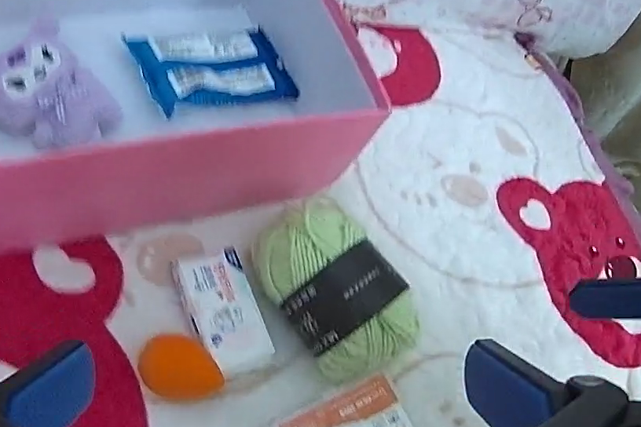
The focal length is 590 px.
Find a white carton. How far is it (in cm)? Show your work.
Pixel: (221, 310)
Opposite edges: (202, 257), (246, 372)
Apparent size = sqrt((246 - 202)^2 + (372 - 257)^2) = 123 px
Real size ≈ 7.9 cm
Distance from the camera = focal length * real size / apparent size = 590 * 7.9 / 123 = 37.9 cm
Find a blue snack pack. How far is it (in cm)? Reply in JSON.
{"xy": [210, 78], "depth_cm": 43.8}
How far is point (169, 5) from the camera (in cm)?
48.7
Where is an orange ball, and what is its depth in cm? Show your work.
Pixel: (178, 365)
Opposite edges: (137, 368), (219, 368)
Apparent size = 219 - 137 = 82 px
Real size ≈ 4.9 cm
Distance from the camera = focal length * real size / apparent size = 590 * 4.9 / 82 = 35.3 cm
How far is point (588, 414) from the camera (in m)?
0.080
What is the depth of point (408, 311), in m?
0.353
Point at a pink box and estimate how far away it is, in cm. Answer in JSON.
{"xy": [143, 188], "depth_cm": 34.2}
